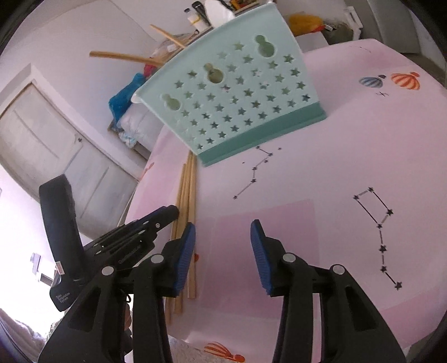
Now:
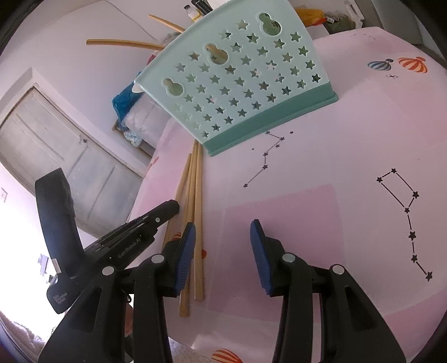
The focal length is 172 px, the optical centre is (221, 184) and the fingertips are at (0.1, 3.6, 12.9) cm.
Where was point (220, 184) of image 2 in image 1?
[212, 195]
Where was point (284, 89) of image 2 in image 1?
[275, 107]
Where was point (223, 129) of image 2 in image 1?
[217, 142]
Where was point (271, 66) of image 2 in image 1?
[264, 86]
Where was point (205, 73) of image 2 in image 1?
[202, 90]
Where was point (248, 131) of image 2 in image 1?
[240, 146]
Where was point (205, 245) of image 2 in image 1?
[197, 249]
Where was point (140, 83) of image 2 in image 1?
[140, 96]
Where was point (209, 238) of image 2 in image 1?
[202, 243]
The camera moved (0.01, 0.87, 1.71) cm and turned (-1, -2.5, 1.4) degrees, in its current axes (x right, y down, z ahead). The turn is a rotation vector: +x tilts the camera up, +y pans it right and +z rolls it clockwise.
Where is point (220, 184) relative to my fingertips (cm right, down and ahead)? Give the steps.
Same point in image 1: (212, 195)
Lens distortion: small
Corrected for the turn = (212, 195) rotated by (1, 2.5, -1.4) degrees = (220, 192)
Parallax in y = 192 − 184 = 8 px, too small to triangulate
Depth ≈ 18.3 cm
Right of the camera = (x − centre x) × depth ÷ focal length = (220 − 221) × 18.3 ÷ 172 = -0.1 cm
Down from the camera = (y − centre y) × depth ÷ focal length = (184 − 184) × 18.3 ÷ 172 = 0.0 cm
From the fingertips = (right, down, depth) − fingertips = (-0.1, 0.0, 18.3) − (0.1, 3.6, 12.9) = (-0.2, -3.6, 5.4) cm
Would the fingertips close on that exact spot? no
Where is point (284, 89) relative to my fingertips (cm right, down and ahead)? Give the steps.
Same point in image 1: (275, 107)
Lens distortion: too large to triangulate
Depth ≈ 14.7 cm
Right of the camera ≈ 6.4 cm
Down from the camera ≈ -9.7 cm
From the fingertips = (right, down, depth) − fingertips = (6.4, -9.7, 14.7) − (0.1, 3.6, 12.9) = (6.3, -13.3, 1.8) cm
Would the fingertips close on that exact spot? no
